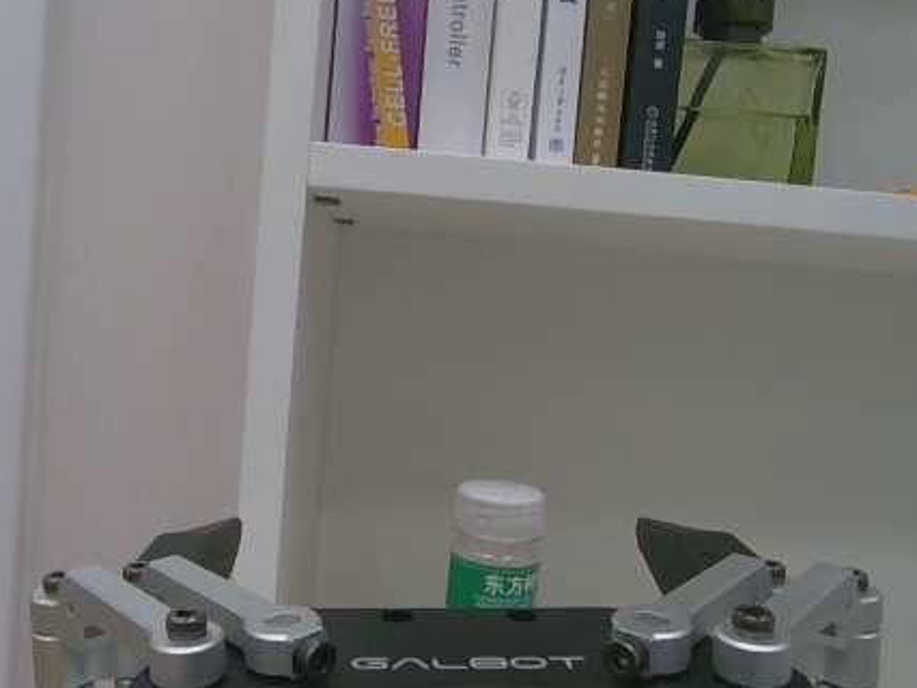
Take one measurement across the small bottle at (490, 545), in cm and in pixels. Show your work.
Real size: about 3.8 cm
Endpoints: (453, 542), (541, 550)
Size in pixels = sqrt((541 - 453)^2 + (550 - 542)^2) = 88 px
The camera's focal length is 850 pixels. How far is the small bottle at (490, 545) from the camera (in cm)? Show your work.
Distance = focal length * real size / size in pixels = 850 * 3.8 / 88 = 36.7 cm
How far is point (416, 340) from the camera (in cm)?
57.9
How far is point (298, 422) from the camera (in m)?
0.385
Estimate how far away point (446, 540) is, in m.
0.588
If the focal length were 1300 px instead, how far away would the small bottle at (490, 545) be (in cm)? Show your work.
Distance = focal length * real size / size in pixels = 1300 * 3.8 / 88 = 56.1 cm
